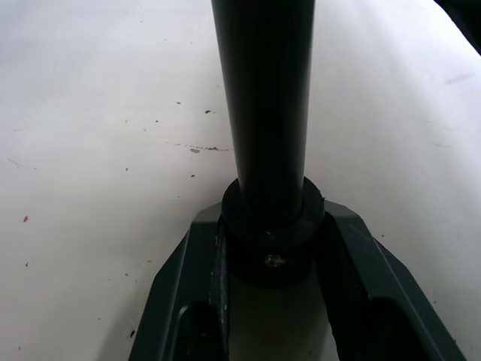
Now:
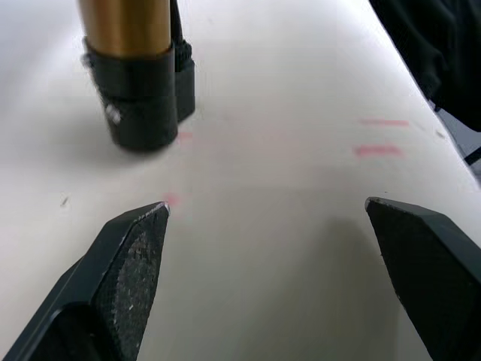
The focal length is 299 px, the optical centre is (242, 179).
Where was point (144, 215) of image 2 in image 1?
on the gripper
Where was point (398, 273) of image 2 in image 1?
on the gripper
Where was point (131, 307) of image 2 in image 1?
on the gripper
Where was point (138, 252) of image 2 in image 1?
on the gripper
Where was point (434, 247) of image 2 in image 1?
on the gripper
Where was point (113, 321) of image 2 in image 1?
on the gripper
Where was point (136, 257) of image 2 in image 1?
on the gripper
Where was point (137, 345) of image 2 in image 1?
on the gripper
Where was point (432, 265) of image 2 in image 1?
on the gripper
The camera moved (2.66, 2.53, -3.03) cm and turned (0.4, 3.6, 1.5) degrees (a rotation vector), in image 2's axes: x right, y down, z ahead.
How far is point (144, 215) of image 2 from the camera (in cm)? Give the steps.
In image 1: it moves with the camera, so can't triangulate
Estimated depth ~ 8.0 cm
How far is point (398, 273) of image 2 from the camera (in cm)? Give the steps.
In image 1: it moves with the camera, so can't triangulate
Estimated depth ~ 8.0 cm
